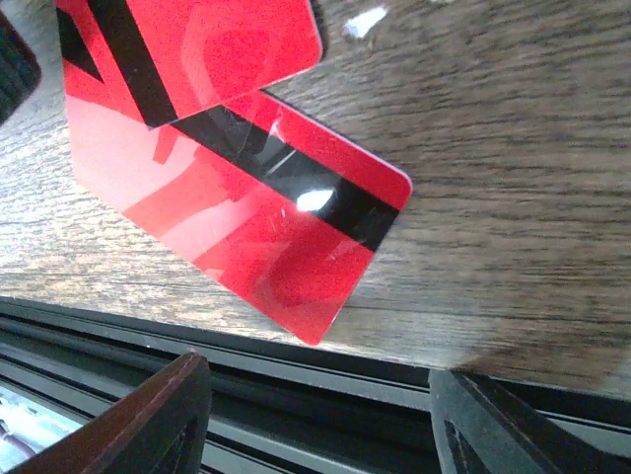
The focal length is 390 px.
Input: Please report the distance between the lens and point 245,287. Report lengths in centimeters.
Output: Roughly 10.0 centimeters.
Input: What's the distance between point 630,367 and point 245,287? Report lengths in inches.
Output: Roughly 3.2 inches.
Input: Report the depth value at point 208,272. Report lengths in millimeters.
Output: Roughly 105 millimeters.
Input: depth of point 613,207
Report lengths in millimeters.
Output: Roughly 53 millimeters.
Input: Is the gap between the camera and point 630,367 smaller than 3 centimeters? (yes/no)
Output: No.
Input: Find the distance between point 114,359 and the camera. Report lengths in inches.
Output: Roughly 8.0 inches.
